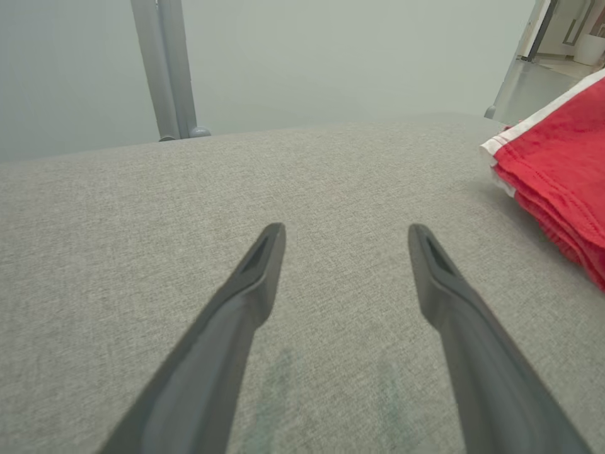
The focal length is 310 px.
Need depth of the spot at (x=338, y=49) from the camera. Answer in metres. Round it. 0.59 metres
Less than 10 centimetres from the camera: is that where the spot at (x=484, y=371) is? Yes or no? yes
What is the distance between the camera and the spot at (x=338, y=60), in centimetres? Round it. 61 centimetres
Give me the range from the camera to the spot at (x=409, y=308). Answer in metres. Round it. 0.16 metres
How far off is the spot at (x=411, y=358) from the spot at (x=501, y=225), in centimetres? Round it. 15 centimetres
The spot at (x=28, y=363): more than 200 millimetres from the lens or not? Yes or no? no
